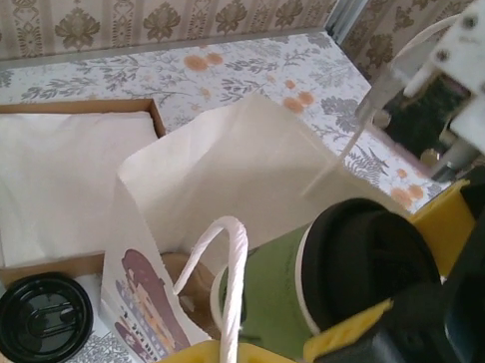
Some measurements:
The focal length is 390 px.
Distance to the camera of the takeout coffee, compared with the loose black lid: closer.
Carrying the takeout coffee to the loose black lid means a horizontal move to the left in the frame.
